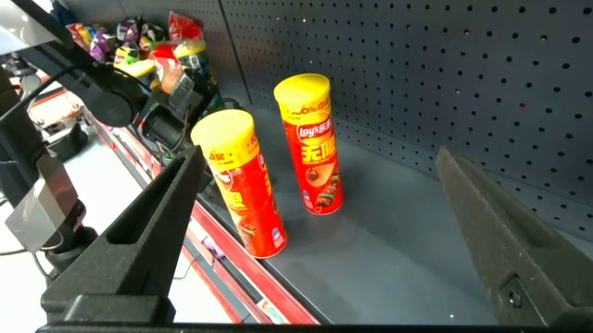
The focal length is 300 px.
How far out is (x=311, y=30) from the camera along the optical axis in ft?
1.785

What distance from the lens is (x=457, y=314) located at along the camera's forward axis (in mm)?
332

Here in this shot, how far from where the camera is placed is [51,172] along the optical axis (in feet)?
1.545

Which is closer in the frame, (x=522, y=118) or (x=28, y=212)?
(x=522, y=118)

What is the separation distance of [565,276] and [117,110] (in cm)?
51.7

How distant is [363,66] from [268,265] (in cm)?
34.5

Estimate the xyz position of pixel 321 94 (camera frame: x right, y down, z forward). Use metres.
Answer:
(0.030, -0.082, 0.345)

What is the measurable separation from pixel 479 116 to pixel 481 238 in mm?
362

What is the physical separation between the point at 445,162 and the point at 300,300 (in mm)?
314

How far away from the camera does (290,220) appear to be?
1.579 feet

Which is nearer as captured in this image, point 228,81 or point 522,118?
point 522,118

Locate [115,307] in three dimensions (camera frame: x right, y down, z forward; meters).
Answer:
(-0.038, 0.029, 0.064)

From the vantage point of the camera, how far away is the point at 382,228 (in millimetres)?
435

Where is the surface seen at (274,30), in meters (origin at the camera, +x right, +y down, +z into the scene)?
(-0.041, -0.276, 0.617)

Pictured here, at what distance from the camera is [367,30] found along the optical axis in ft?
1.512

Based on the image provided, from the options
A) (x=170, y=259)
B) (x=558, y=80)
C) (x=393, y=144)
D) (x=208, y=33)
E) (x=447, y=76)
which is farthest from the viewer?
(x=208, y=33)

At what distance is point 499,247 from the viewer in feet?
0.284

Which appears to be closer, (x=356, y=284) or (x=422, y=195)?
(x=356, y=284)

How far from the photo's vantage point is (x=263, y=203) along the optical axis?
373 millimetres

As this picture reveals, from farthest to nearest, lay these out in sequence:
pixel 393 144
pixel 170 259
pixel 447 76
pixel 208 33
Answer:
pixel 208 33, pixel 393 144, pixel 447 76, pixel 170 259

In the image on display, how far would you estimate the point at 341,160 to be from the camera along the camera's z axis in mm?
570

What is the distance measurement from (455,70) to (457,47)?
0.094ft

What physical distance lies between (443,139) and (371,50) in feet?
0.573
